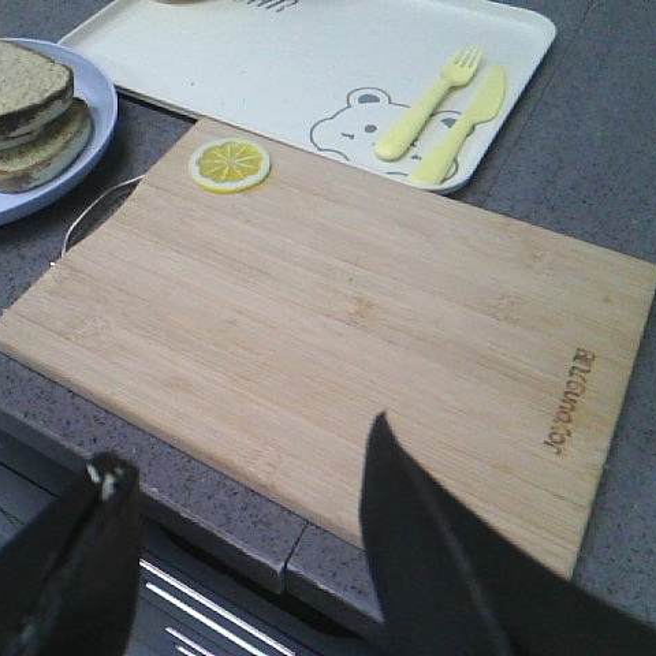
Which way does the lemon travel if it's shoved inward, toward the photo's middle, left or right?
Right
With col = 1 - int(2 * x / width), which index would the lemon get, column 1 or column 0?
Column 1
